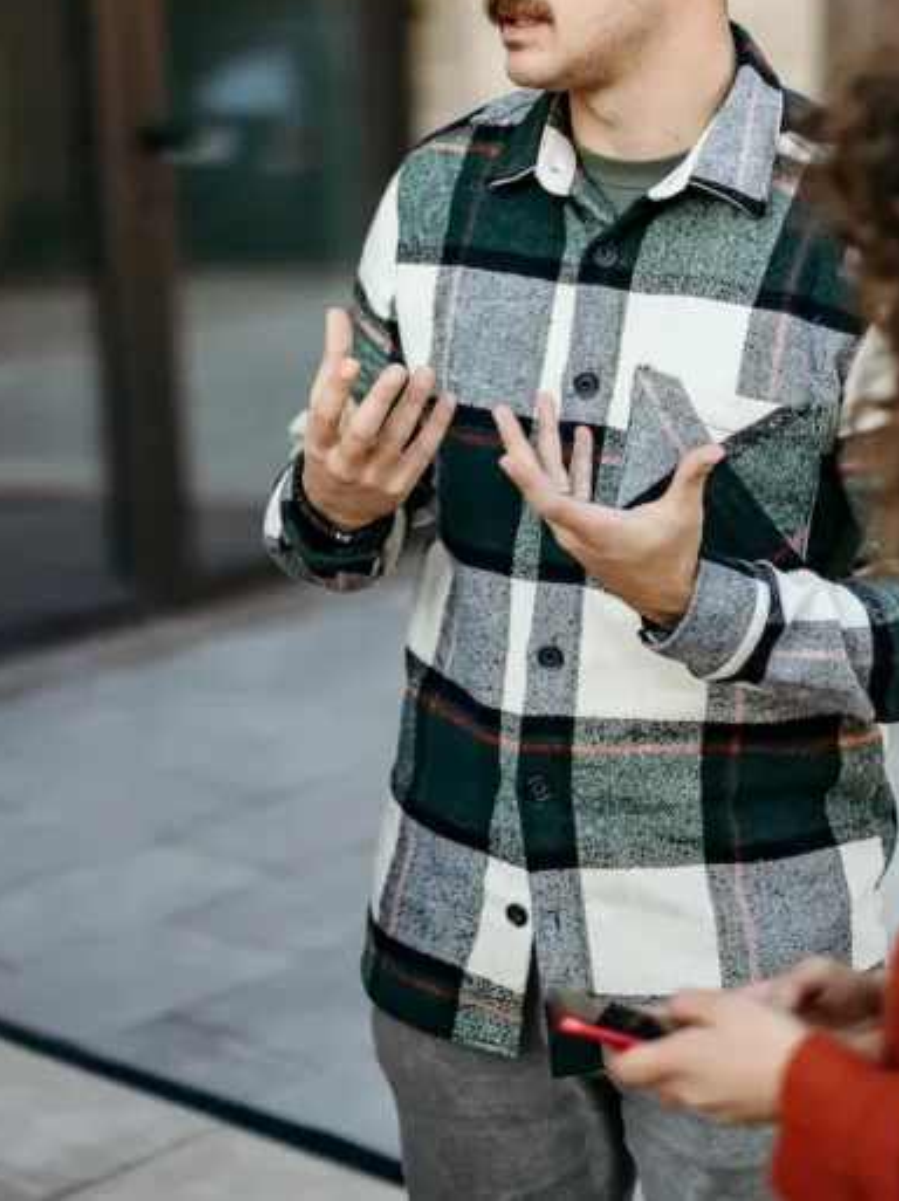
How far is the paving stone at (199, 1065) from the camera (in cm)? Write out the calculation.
Endpoints: (114, 1031), (301, 1083)
Physical size ~ 27.8 cm
Size in pixels = sqrt((301 - 114)**2 + (1083 - 1031)**2) = 194 px
Focal length ~ 2720 px
Distance = focal length * physical size / size in pixels = 2720 * 27.8 / 194 = 389.8 cm
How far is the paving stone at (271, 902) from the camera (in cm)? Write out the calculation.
Endpoints: (174, 917), (365, 907)
Physical size ~ 31.8 cm
Size in pixels = sqrt((365 - 174)**2 + (917 - 907)**2) = 191 px
Distance = focal length * physical size / size in pixels = 2720 * 31.8 / 191 = 452.9 cm
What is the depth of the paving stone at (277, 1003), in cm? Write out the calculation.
Endpoints: (182, 1018), (367, 1023)
Physical size ~ 27.6 cm
Size in pixels = sqrt((367 - 182)**2 + (1023 - 1018)**2) = 185 px
Distance = focal length * physical size / size in pixels = 2720 * 27.6 / 185 = 405.8 cm
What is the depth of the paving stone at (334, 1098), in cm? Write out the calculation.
Endpoints: (251, 1097), (399, 1150)
Physical size ~ 21.5 cm
Size in pixels = sqrt((399 - 251)**2 + (1150 - 1097)**2) = 157 px
Distance = focal length * physical size / size in pixels = 2720 * 21.5 / 157 = 372.5 cm
